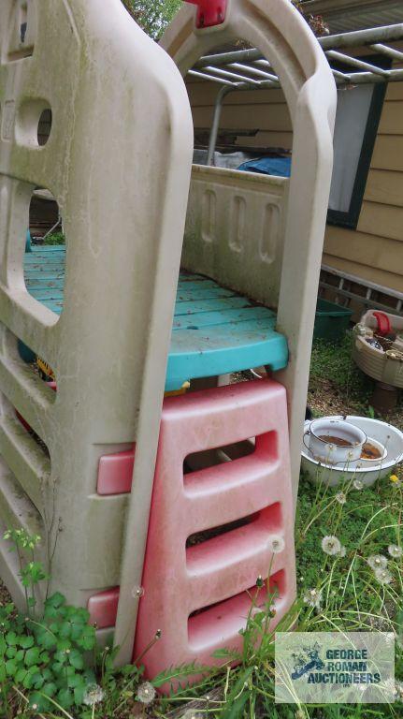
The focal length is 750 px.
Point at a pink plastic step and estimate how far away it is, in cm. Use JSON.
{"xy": [223, 509], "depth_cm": 182.1}
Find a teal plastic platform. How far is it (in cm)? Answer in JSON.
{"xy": [194, 324], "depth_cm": 195.5}
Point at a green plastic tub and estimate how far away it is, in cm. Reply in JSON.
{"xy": [331, 321], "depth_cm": 417.5}
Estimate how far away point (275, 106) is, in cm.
487.3
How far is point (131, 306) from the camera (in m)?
1.61
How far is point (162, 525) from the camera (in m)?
1.73
